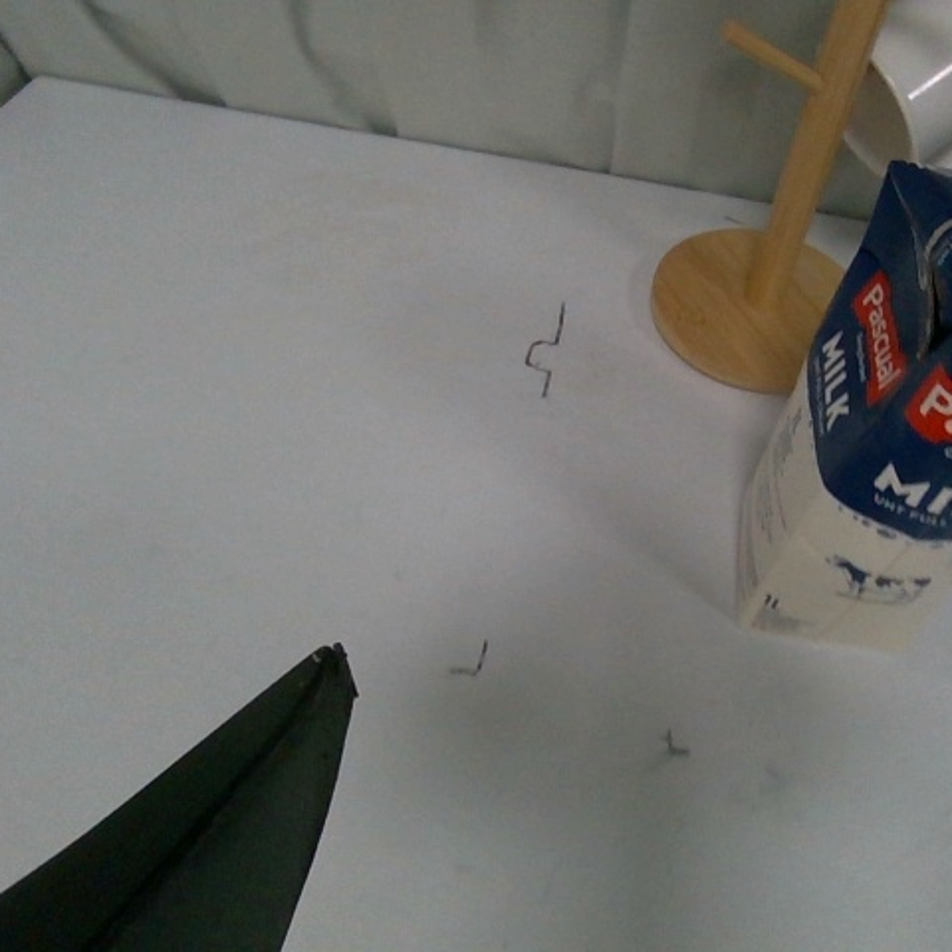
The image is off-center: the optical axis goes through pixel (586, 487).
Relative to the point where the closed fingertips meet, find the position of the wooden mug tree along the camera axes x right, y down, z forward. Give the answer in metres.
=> (0.079, -0.129, 0.346)
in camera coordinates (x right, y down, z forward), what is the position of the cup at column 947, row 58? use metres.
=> (0.153, -0.183, 0.334)
